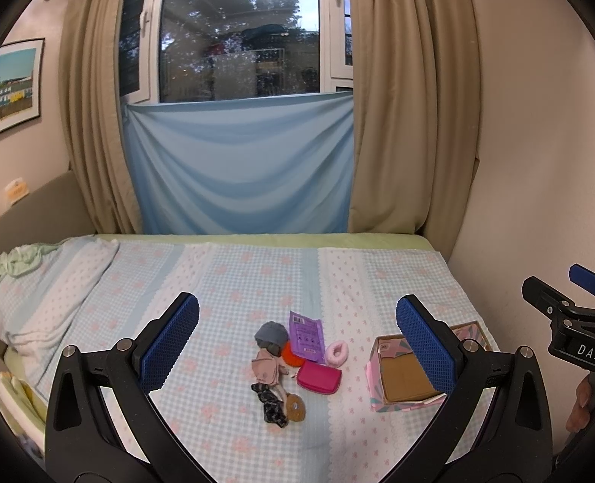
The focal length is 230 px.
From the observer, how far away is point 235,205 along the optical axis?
3.685ft

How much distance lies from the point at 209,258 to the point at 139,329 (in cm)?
47.2

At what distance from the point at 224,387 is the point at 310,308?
38.5cm

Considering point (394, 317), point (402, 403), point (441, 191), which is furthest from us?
point (441, 191)

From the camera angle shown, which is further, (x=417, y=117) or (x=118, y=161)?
(x=118, y=161)

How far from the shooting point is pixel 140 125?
0.936 m

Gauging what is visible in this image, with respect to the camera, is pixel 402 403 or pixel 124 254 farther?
pixel 124 254

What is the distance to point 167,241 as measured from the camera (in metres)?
1.130

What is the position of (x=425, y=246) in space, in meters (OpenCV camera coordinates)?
(0.605, 0.021, 0.986)

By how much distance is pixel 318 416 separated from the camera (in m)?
0.430

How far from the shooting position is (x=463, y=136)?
2.406ft

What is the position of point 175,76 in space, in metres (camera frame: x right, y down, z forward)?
(-0.727, -0.994, 0.991)

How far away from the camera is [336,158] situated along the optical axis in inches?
41.14

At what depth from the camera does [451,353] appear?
6.6cm

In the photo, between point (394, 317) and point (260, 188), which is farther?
point (260, 188)

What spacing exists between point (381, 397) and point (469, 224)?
2.842ft

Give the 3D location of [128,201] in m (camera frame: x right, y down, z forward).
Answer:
(-0.926, -0.228, 1.022)

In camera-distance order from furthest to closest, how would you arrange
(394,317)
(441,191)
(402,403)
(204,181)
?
(204,181) → (441,191) → (394,317) → (402,403)

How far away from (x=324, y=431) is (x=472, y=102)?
1.247m

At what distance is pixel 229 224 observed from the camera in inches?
45.65

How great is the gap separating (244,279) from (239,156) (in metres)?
0.576

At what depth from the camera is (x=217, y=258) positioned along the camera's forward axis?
1.023m

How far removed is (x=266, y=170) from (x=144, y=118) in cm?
76.2
